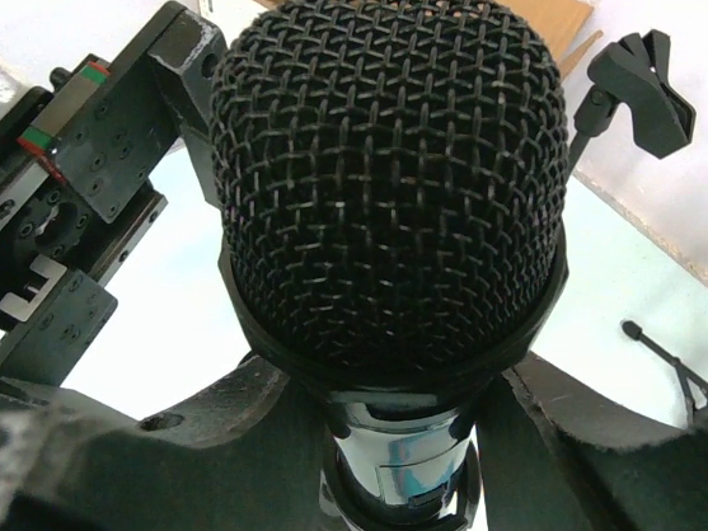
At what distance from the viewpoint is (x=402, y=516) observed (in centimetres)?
15.0

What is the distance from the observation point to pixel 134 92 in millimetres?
164

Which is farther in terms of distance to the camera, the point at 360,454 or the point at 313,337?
the point at 360,454

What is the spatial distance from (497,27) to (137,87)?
0.428 feet

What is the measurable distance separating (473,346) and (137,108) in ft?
0.45

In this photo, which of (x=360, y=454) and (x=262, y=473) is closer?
(x=262, y=473)

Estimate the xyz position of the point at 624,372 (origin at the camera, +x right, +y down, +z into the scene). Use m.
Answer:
(0.280, 0.111, 0.543)

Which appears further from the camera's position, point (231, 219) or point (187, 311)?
point (187, 311)

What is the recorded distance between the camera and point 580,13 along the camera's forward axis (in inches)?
22.38

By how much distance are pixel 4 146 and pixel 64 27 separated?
1.619 feet

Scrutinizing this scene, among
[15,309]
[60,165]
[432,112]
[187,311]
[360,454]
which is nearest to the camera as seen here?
[432,112]

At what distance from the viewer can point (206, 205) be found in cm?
63.3

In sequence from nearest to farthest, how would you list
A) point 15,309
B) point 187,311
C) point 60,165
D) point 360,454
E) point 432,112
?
point 432,112, point 360,454, point 60,165, point 15,309, point 187,311

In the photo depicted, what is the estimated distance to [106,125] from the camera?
6.33 inches

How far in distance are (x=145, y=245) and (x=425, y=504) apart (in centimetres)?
52.4

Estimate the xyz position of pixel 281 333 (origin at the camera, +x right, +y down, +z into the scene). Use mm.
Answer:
(-10, 10, 81)

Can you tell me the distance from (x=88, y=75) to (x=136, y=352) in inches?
16.86

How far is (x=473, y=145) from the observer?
6.3 centimetres

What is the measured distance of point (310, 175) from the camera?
0.212 feet

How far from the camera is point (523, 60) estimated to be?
6.5 cm

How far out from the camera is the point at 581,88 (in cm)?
63.3

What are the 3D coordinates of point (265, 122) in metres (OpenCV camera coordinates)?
(-0.010, -0.017, 0.066)

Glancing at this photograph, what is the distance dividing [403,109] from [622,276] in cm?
62.4
